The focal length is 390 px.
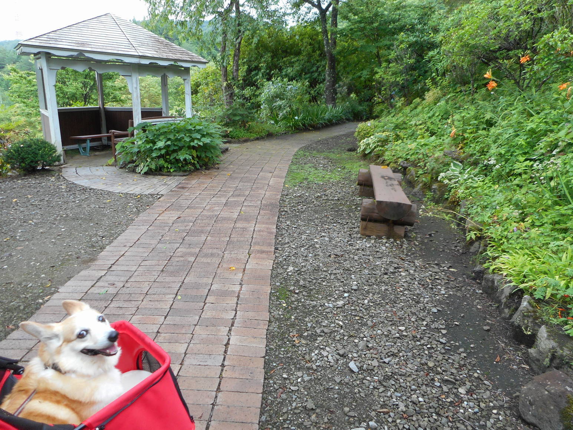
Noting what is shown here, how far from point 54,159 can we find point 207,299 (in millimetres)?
6948

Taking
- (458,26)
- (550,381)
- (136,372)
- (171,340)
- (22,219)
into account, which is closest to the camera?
(136,372)

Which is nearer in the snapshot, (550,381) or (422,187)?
(550,381)

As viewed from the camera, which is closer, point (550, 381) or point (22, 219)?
point (550, 381)

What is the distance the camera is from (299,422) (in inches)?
94.1

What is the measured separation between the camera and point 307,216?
596 centimetres

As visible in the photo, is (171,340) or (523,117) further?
(523,117)

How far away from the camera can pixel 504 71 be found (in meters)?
7.55

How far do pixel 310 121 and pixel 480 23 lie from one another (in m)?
8.85

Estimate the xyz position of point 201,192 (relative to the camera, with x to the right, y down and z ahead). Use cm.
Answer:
(-154, -41, 706)

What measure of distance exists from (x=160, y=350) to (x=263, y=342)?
4.47 feet

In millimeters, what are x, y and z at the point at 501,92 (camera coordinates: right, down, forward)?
(4442, -2532, 8062)

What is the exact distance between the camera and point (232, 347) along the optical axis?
2.97 metres

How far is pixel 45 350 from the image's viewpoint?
1.70m

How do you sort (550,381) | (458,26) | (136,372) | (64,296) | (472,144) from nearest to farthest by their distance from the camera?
(136,372) → (550,381) → (64,296) → (472,144) → (458,26)

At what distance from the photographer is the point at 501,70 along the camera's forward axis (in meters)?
7.76

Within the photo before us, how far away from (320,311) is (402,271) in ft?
4.00

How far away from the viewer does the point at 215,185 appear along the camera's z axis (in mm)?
7539

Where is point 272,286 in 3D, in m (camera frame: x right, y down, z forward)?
(-0.14, 0.72, 3.91)

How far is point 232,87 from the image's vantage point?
606 inches

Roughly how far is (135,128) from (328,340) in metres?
7.50

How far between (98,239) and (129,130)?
460 centimetres

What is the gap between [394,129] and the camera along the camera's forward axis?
10.4 metres
